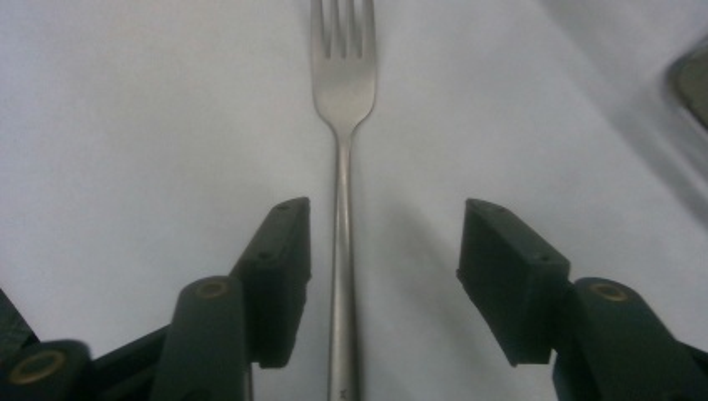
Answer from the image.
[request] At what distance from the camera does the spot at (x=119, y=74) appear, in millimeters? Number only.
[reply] 143
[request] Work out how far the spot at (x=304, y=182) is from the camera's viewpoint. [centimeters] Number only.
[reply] 14
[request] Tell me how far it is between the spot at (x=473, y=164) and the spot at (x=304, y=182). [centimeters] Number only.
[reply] 6
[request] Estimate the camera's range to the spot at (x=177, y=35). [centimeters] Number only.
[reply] 14
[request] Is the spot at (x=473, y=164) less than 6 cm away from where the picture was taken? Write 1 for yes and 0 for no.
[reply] 0
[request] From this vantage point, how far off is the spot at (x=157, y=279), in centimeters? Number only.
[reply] 14
